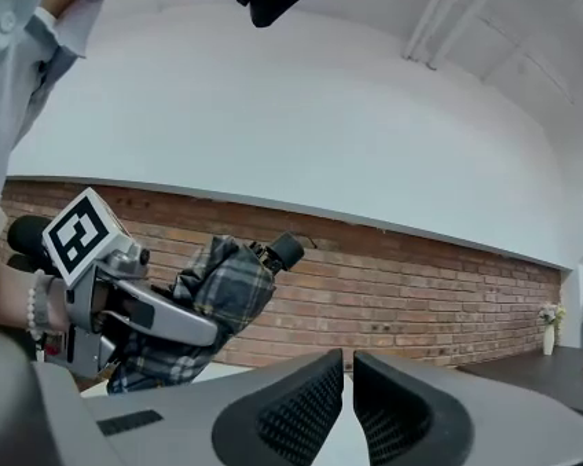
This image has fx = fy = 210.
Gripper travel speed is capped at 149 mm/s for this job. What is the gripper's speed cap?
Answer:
The gripper's speed cap is 149 mm/s.
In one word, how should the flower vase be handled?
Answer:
Gently
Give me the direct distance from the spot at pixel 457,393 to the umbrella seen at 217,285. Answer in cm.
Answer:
About 20.0 centimetres.
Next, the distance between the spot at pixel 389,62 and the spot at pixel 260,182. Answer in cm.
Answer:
I'd say 136.1 centimetres.
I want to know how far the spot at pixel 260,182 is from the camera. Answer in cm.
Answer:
Looks like 89.4 centimetres.
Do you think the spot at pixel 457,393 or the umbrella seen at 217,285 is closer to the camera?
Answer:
The spot at pixel 457,393, I think.
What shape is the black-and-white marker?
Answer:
square
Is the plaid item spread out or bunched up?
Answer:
bunched up
